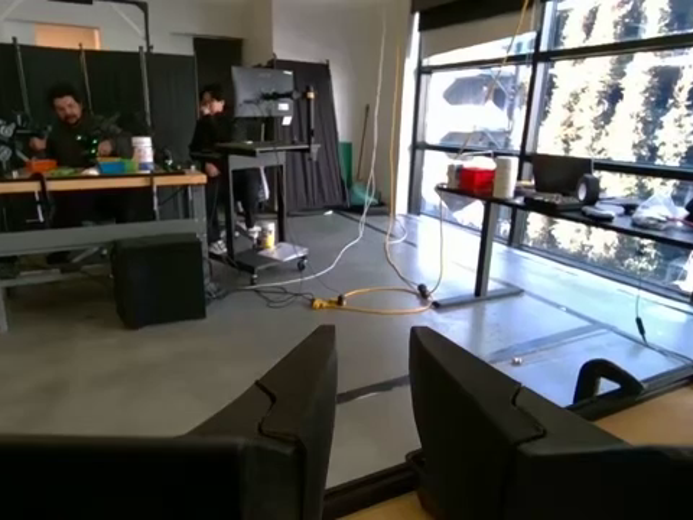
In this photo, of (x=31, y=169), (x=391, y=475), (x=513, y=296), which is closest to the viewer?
(x=391, y=475)

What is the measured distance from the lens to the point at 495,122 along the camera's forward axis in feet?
14.12

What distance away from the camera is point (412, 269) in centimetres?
374.8

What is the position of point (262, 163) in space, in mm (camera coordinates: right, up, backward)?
(-594, 670, -3251)

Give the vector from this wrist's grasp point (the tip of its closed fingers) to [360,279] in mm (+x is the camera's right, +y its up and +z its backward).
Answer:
(91, -126, -3381)

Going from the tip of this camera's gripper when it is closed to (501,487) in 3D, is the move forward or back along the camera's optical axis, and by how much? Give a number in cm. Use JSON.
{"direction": "back", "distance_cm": 4.8}

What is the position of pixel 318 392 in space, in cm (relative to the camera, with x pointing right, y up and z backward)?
(-0.4, -2.1, -7.2)

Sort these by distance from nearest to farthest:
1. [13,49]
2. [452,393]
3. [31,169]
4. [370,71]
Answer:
1. [452,393]
2. [31,169]
3. [13,49]
4. [370,71]

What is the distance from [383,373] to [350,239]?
2.38m

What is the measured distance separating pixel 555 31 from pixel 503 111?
28.33 inches

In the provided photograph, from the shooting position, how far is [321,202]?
5.01 m

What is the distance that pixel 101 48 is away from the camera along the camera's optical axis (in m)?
4.03

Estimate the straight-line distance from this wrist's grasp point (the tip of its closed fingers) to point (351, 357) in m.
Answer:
2.32

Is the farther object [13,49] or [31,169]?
[13,49]

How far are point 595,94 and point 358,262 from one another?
2.20 m

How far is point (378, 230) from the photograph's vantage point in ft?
15.89

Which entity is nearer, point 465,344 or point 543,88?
point 465,344

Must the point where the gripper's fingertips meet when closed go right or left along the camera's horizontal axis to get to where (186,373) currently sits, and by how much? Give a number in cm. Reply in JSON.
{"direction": "left", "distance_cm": 76.3}

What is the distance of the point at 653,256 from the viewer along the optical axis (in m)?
3.33

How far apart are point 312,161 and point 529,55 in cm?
216.8

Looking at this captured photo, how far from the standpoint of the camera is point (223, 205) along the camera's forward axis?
10.901 feet

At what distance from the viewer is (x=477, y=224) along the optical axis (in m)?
4.53

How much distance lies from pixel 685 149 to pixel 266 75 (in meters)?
2.80

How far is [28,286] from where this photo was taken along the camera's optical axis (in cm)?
308.6

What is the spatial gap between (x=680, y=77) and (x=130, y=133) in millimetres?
3554

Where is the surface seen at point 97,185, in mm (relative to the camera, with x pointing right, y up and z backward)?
(-1276, 380, -2333)

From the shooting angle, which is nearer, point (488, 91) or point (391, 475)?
point (391, 475)
